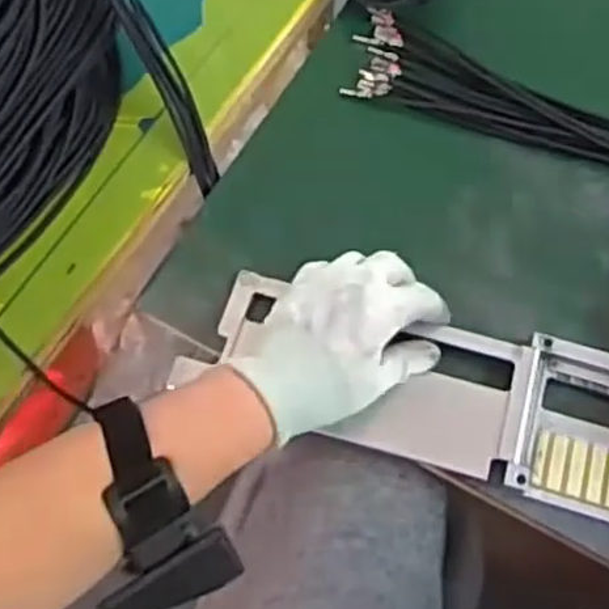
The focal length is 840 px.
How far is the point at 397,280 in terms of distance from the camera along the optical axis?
1.703 ft

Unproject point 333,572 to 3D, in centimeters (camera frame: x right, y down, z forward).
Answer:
(1.8, 15.8, 52.1)

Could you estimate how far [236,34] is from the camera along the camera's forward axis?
631 millimetres

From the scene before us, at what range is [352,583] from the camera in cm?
52.3

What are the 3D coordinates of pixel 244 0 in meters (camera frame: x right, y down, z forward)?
(-0.047, -0.237, 0.637)

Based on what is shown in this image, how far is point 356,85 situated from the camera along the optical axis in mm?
615

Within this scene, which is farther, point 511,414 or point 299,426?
point 511,414

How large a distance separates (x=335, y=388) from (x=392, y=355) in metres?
0.048

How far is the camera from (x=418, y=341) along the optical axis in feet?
1.693

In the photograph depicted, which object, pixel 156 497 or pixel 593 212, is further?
pixel 593 212

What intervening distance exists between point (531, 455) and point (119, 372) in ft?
1.676

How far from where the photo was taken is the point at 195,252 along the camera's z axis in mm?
576

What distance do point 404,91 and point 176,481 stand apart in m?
0.337

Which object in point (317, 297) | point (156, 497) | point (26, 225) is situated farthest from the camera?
point (26, 225)

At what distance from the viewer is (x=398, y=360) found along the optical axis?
507 mm

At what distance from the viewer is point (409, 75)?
0.615m

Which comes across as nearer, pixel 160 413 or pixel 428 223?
pixel 160 413

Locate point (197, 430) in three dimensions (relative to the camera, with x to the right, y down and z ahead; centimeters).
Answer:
(-5.4, 6.3, 44.4)

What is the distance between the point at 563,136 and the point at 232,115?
24.3 centimetres

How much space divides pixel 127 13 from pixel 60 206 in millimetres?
136

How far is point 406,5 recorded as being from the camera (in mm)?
606

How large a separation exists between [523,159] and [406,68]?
112mm

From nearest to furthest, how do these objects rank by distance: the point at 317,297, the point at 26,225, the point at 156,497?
the point at 156,497, the point at 317,297, the point at 26,225
